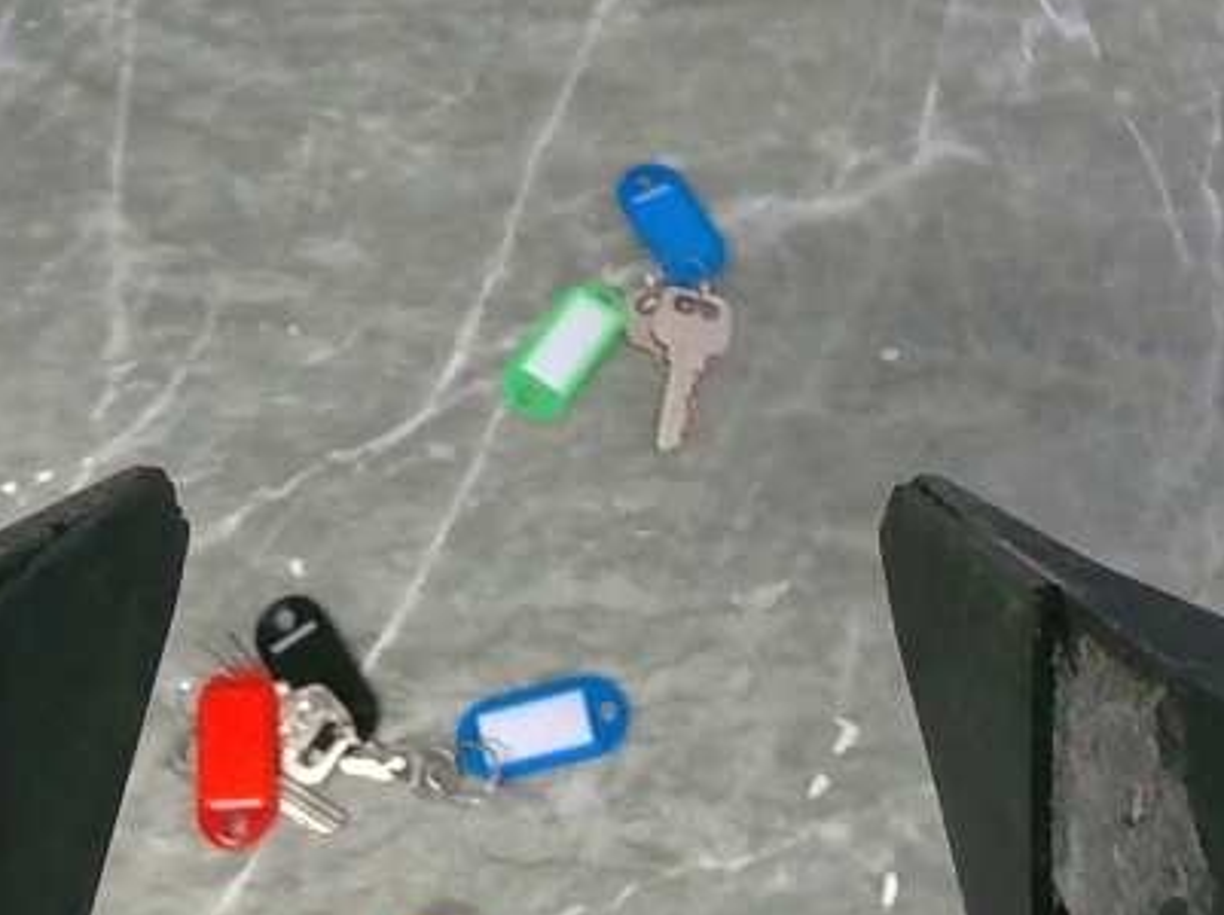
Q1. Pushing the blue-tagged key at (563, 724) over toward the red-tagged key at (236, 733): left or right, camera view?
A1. left

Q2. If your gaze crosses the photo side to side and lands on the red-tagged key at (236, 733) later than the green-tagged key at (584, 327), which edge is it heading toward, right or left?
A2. left

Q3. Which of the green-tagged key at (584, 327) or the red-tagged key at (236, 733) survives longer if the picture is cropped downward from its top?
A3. the red-tagged key

